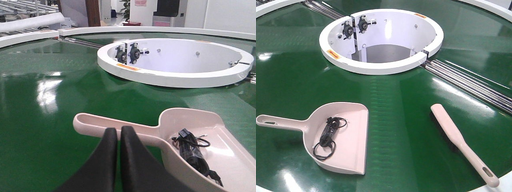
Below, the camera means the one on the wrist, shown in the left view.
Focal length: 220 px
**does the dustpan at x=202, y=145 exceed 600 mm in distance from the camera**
no

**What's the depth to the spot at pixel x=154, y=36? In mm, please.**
That's 1459 mm.

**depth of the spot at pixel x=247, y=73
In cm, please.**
It's roughly 70.8 cm from the lens.

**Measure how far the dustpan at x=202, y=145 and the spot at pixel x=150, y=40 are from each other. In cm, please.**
It comes to 82.0 cm.

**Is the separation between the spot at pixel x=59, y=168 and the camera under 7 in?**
no

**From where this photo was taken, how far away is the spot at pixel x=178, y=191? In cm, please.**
6.4 cm.

